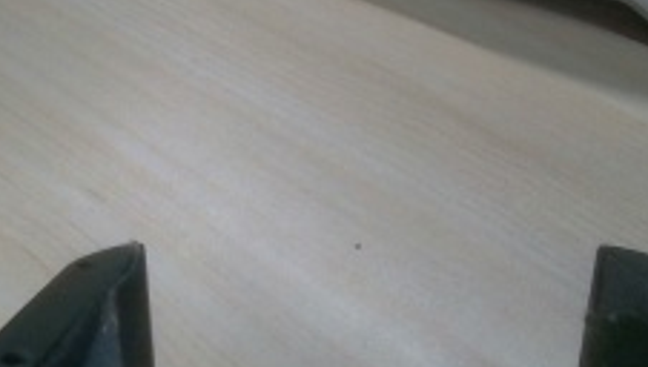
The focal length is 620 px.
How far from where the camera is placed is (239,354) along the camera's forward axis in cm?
13.4

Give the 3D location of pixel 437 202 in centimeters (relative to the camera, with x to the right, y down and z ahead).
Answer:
(2.7, 0.5, 15.2)

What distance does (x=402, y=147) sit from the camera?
16.1 cm

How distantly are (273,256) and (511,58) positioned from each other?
8.5cm

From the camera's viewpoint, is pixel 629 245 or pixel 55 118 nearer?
pixel 629 245

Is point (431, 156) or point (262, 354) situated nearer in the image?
point (262, 354)

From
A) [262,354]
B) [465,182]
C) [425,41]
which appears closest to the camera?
[262,354]

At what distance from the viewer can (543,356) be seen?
131mm

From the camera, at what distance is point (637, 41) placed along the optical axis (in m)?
0.173

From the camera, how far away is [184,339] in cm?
13.7

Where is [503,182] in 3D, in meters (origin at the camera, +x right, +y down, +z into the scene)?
(0.044, 0.000, 0.153)

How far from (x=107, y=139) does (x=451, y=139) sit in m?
0.091

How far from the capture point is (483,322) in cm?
13.5

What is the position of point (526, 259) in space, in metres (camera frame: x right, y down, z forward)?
(0.046, 0.018, 0.142)

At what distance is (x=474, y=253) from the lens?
0.472 ft

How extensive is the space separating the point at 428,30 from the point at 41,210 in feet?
0.379

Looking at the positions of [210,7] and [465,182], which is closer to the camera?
[465,182]

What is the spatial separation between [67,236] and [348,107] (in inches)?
3.12

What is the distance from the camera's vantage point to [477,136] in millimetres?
161

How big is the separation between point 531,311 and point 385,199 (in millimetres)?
43

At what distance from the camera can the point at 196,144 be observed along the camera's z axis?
165 millimetres

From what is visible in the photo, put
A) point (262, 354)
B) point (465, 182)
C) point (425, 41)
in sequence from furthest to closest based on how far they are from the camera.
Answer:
point (425, 41), point (465, 182), point (262, 354)

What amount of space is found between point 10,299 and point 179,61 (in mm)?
79
